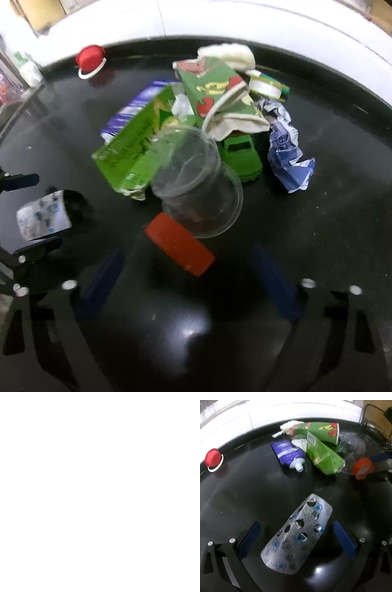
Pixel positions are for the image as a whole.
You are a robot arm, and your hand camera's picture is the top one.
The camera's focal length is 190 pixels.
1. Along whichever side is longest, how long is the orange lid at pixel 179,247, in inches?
about 1.8in
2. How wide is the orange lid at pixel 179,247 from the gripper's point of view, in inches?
about 0.7in
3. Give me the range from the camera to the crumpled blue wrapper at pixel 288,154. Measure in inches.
about 5.6in
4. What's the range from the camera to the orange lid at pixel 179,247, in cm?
about 10.3cm
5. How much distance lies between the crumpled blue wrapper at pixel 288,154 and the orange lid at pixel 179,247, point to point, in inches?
about 4.7in
